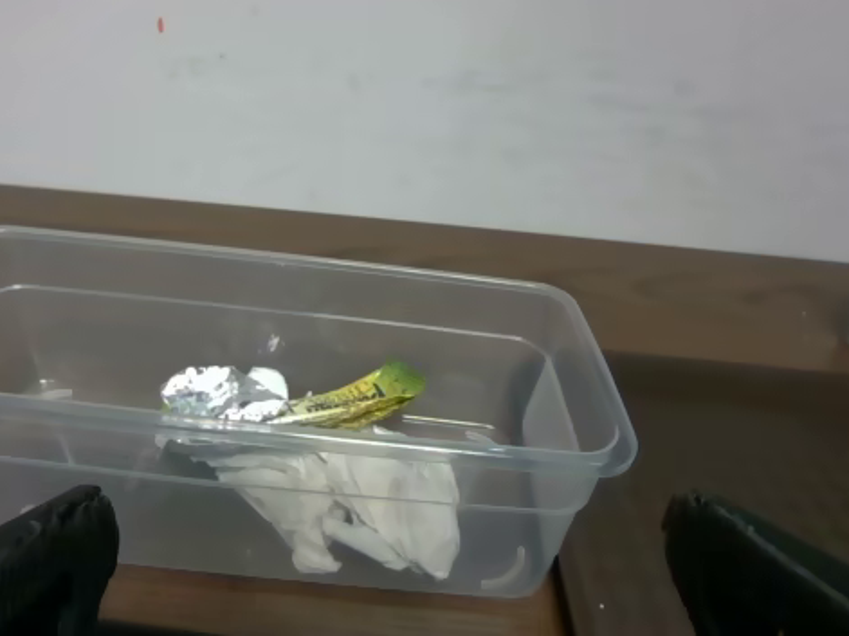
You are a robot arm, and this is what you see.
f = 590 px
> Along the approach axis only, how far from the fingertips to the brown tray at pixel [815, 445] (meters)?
0.224 meters
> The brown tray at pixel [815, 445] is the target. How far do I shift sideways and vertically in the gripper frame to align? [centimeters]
Right: 27.1 centimeters / down: 16.6 centimeters
